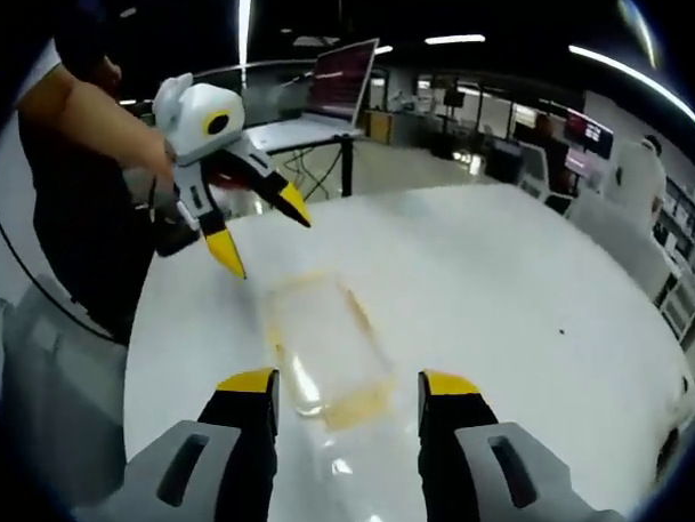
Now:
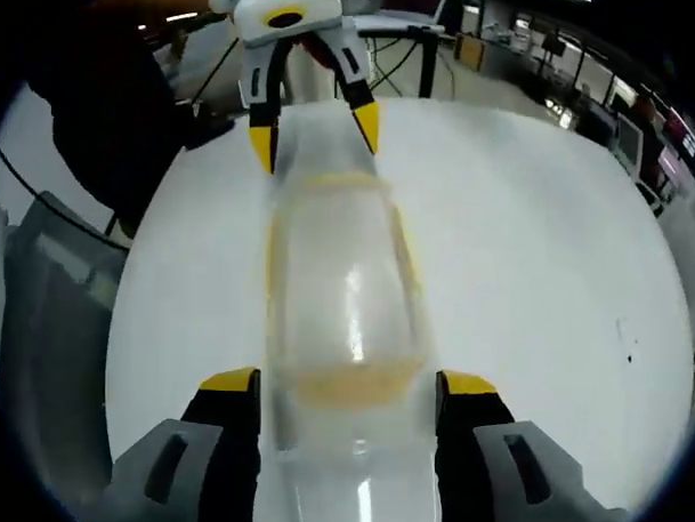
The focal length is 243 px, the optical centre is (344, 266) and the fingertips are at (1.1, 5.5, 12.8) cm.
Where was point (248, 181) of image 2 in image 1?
[221, 285]
